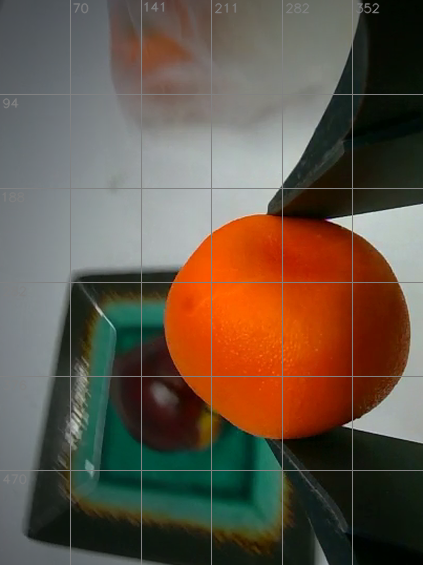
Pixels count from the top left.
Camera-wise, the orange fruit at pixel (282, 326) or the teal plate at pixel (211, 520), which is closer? orange fruit
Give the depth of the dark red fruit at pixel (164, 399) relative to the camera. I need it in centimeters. 25.0
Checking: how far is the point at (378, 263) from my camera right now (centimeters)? 11.7
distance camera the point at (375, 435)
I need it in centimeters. 12.4
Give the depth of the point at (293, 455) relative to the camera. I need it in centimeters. 10.9
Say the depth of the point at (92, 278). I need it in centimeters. 34.3
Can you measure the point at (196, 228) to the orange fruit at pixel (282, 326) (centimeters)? 25.8
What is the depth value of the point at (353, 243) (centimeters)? 11.8
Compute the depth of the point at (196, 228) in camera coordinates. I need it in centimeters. 35.3
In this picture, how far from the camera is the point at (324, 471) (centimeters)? 9.7
